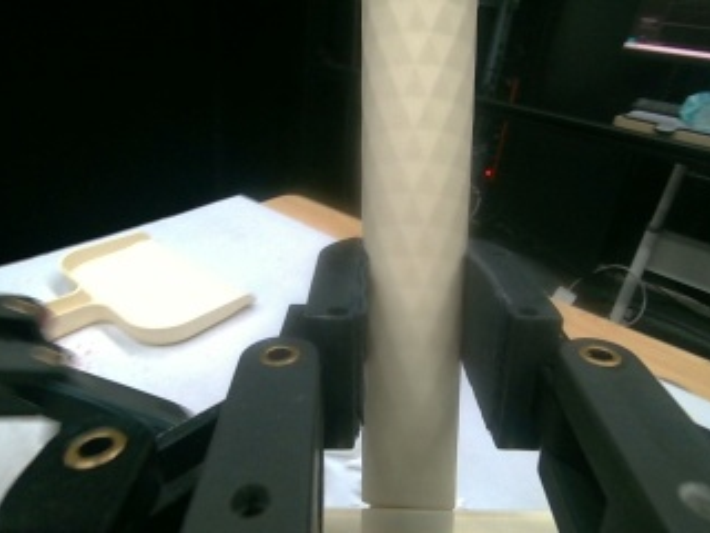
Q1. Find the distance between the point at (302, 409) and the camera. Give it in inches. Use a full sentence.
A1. Measured from the camera, the point at (302, 409) is 2.4 inches away.

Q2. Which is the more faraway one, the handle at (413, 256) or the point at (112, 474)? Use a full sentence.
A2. From the camera's viewpoint, the farther of the handle at (413, 256) and the point at (112, 474) is the handle at (413, 256).

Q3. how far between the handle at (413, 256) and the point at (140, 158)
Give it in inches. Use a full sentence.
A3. Between the handle at (413, 256) and the point at (140, 158), the distance is 42.3 inches.

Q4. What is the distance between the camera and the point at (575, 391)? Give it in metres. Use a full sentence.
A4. The estimated depth of the point at (575, 391) from the camera is 0.065 metres.

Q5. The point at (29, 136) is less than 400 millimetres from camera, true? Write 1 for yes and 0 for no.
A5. 0

